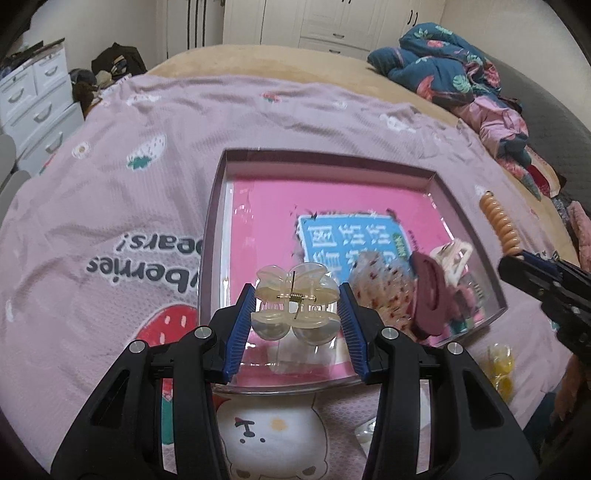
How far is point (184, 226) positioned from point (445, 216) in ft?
1.086

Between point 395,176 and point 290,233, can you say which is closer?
point 290,233

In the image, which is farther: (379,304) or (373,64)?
(373,64)

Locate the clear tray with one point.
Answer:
(221, 177)

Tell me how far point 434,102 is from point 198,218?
1.171 m

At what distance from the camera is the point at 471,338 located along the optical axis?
17.5cm

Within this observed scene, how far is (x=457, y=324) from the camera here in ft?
0.586

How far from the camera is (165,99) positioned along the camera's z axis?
13.86 inches

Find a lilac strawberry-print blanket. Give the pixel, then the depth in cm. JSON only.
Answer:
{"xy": [110, 184], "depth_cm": 20.6}

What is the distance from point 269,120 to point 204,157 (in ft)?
0.436

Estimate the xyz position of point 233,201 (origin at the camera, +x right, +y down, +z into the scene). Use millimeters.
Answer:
(-65, -36, 233)

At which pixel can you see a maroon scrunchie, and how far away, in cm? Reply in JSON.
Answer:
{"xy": [428, 291], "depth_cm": 17.5}

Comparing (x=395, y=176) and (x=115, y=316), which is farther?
(x=395, y=176)

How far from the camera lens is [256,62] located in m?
0.679

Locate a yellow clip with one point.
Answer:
(500, 365)

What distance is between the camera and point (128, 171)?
0.731 ft

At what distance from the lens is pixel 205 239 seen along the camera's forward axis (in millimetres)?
160

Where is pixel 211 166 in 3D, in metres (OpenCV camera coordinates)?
(-0.099, -0.081, 0.246)

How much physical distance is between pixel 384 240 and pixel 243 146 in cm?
21.2

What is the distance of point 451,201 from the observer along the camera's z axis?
10.44 inches

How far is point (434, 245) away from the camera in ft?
0.803
